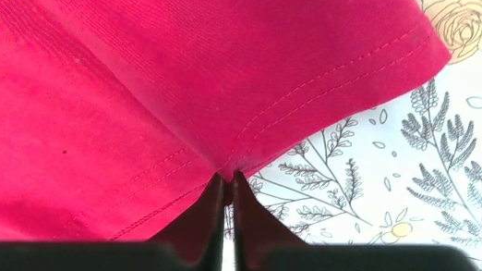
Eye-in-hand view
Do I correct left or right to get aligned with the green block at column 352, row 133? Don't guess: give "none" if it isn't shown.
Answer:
none
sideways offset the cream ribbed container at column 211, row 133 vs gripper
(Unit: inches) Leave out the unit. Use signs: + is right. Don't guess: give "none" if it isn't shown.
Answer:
none
